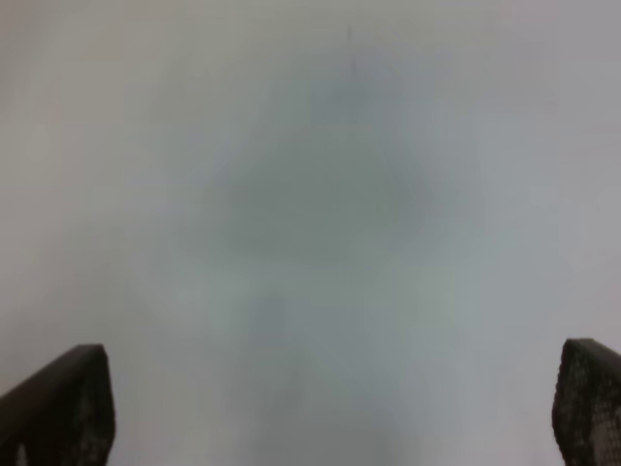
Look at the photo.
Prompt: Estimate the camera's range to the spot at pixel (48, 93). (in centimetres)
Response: 45.7 cm

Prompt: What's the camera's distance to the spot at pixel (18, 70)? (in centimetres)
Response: 46.8 cm

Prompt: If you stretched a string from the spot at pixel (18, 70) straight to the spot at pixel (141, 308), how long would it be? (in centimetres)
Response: 23.5 cm

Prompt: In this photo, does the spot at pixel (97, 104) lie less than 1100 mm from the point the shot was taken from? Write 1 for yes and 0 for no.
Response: 1

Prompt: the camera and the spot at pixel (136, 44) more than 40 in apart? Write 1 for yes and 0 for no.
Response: 0

